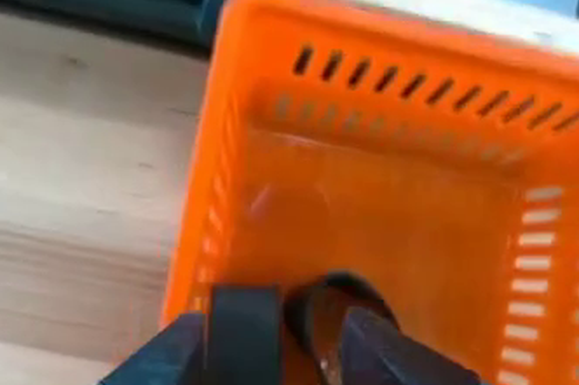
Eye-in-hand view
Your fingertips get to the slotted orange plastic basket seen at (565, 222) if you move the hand 8.5 cm right, 0.4 cm up and 5.5 cm forward.
